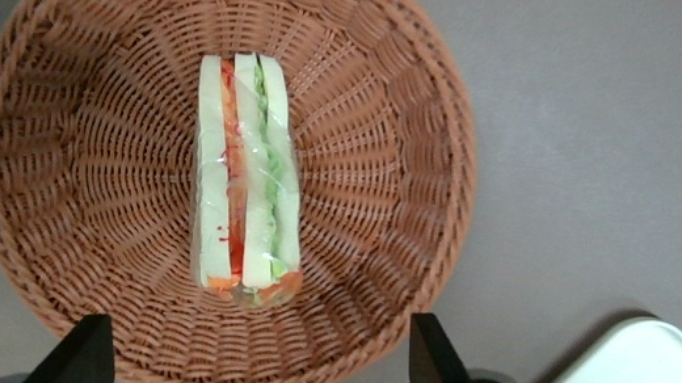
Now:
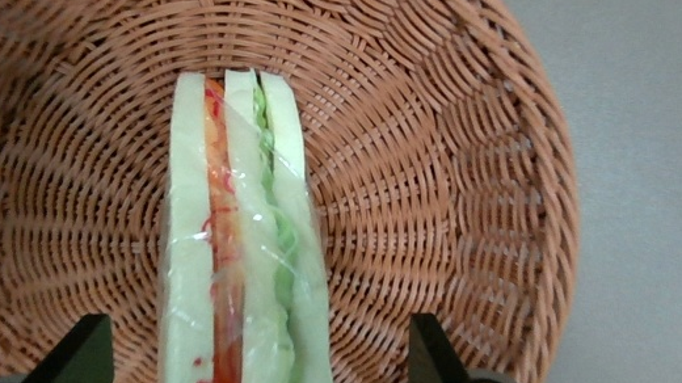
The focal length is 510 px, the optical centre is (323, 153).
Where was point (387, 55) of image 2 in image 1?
[350, 43]
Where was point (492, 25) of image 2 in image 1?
[416, 26]
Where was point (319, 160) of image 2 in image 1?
[301, 117]
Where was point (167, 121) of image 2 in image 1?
[194, 89]
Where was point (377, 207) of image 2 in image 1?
[342, 152]
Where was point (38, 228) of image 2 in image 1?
[104, 165]
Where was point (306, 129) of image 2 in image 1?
[292, 95]
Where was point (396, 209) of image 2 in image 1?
[356, 153]
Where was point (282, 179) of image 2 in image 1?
[273, 127]
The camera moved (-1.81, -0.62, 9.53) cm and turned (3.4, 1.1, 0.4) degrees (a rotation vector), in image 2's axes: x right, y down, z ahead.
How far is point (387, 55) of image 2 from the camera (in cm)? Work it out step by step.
Same point in image 1: (350, 43)
Lens distortion: small
With the camera's turn undone = (350, 43) rotated by (-3.4, -1.1, -0.4) degrees = (339, 74)
Shift in x = 339 - 387 = -48 px
Pixels from centre = 339 - 323 = 16 px
Depth = (focal length · move right - pixels from centre · move ahead) / shift = (510 · (-1.81) - 16 · 9.53) / (-48) = (-923.1 - 152.48) / (-48) = -1075.58 / (-48) = 22.4 cm
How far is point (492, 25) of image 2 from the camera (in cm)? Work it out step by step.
Same point in image 1: (416, 26)
Lens distortion: small
With the camera's turn undone = (416, 26) rotated by (-3.4, -1.1, -0.4) degrees = (404, 57)
Shift in x = 404 - 492 = -88 px
Pixels from centre = 404 - 323 = 81 px
Depth = (focal length · move right - pixels from centre · move ahead) / shift = (510 · (-1.81) - 81 · 9.53) / (-88) = (-923.1 - 771.93) / (-88) = -1695.03 / (-88) = 19.3 cm
